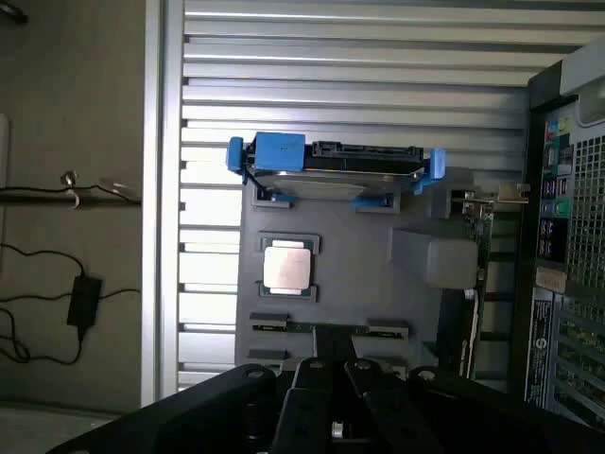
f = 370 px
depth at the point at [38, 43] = 122.7 cm.
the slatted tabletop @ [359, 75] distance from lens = 35.7 cm.
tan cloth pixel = Tan cloth not visible.
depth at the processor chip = 34.0 cm.
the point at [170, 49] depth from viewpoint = 36.1 cm.
